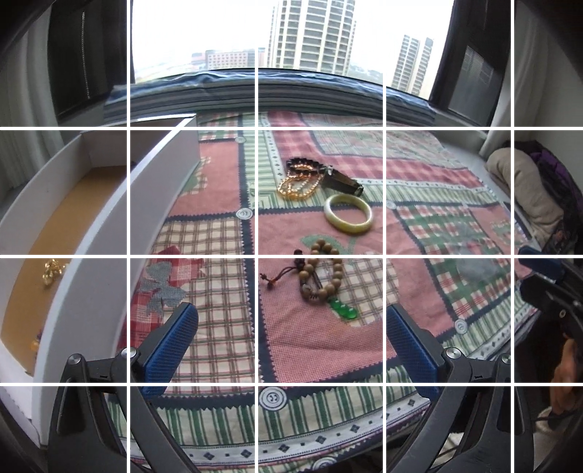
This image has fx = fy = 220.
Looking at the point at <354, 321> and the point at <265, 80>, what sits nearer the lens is the point at <354, 321>.
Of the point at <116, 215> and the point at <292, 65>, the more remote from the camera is the point at <292, 65>.
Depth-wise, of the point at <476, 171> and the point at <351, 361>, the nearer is the point at <351, 361>.
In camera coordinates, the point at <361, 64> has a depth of 64.2 cm.
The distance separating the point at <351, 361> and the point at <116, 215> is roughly 27.2 cm.
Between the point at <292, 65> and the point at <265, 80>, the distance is 20.6 cm.
